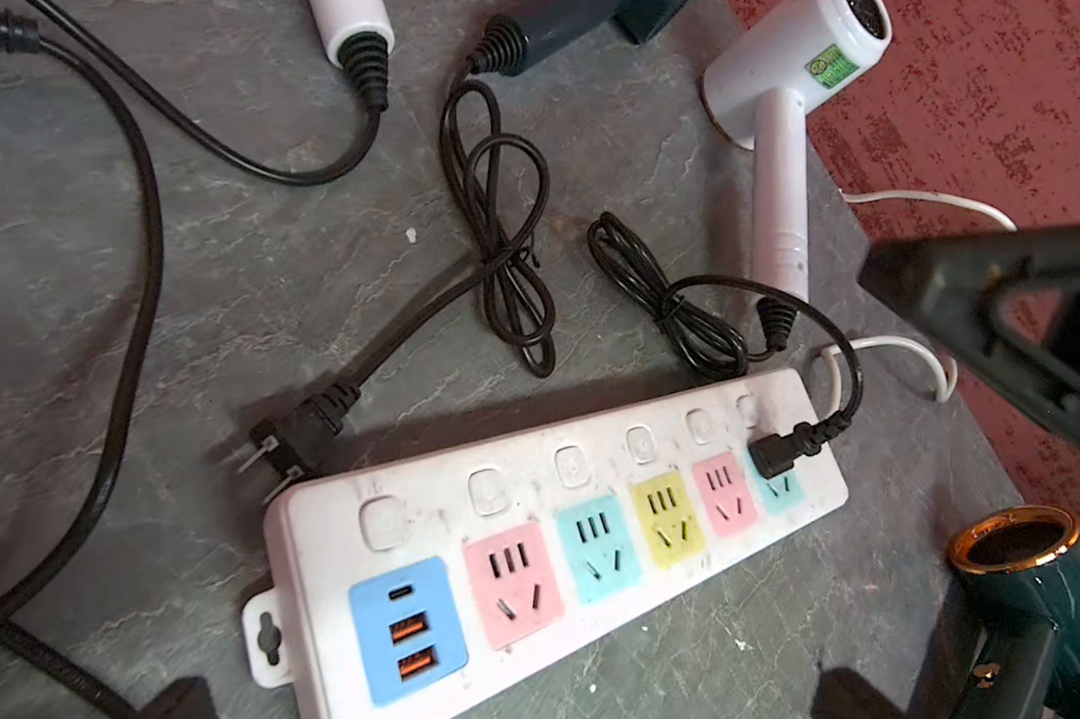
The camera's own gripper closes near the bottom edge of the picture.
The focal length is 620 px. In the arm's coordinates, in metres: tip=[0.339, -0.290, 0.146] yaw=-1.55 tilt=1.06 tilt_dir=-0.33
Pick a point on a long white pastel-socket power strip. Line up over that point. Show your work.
Long white pastel-socket power strip: at (456, 562)
Going straight down, the gripper lands at: (324, 707)
Error right in the picture ≈ 0.039 m
Error up in the picture ≈ 0.041 m
Picture right, in the arm's axes = (cos(yaw), sin(yaw)) = (cos(-1.55), sin(-1.55)) = (0.021, -1.000)
Picture up, in the arm's axes = (-sin(yaw), cos(yaw)) = (1.000, 0.021)
Move = error right * picture right + error up * picture up = 0.039 * (0.021, -1.000) + 0.041 * (1.000, 0.021) = (0.042, -0.038) m
New position = tip + move = (0.339, -0.290) + (0.042, -0.038) = (0.381, -0.328) m
Distance to move = sqrt(0.042^2 + (-0.038)^2) = 0.057 m
Already lined up (within 0.02 m)? 0.057 >= 0.02, so no
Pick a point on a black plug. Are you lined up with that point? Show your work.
Black plug: at (292, 441)
Going straight down, the gripper lands at: (324, 707)
Error right in the picture ≈ -0.017 m
Error up in the picture ≈ 0.077 m
Picture right, in the arm's axes = (cos(yaw), sin(yaw)) = (cos(-1.55), sin(-1.55)) = (0.021, -1.000)
Picture up, in the arm's axes = (-sin(yaw), cos(yaw)) = (1.000, 0.021)
Move = error right * picture right + error up * picture up = -0.017 * (0.021, -1.000) + 0.077 * (1.000, 0.021) = (0.077, 0.019) m
New position = tip + move = (0.339, -0.290) + (0.077, 0.019) = (0.416, -0.271) m
Distance to move = sqrt(0.077^2 + 0.019^2) = 0.079 m
Lined up (within 0.02 m)? 0.079 >= 0.02, so no
